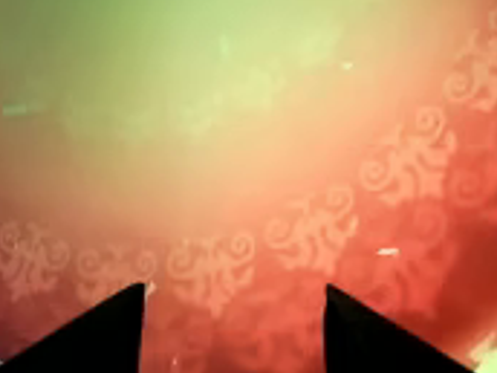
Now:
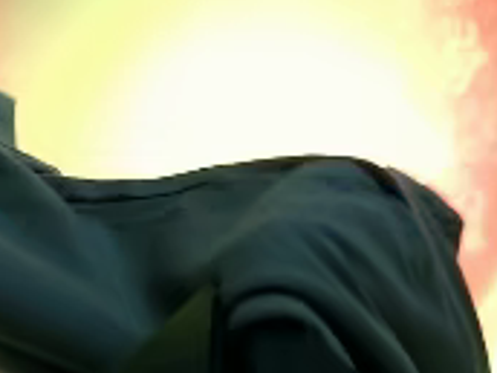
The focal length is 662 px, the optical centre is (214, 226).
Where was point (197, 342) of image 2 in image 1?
on the gripper
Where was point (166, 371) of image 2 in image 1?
on the gripper
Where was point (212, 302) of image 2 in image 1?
on the gripper
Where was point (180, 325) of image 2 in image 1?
on the gripper
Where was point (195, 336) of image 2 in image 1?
on the gripper
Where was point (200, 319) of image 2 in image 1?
on the gripper
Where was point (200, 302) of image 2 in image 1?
on the gripper
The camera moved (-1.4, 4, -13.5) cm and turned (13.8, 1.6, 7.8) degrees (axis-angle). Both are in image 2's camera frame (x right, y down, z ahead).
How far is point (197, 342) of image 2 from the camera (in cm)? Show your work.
In image 1: it moves with the camera, so can't triangulate
Depth ≈ 13.0 cm
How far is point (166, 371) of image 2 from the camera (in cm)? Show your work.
In image 1: it moves with the camera, so can't triangulate
Depth ≈ 11.6 cm
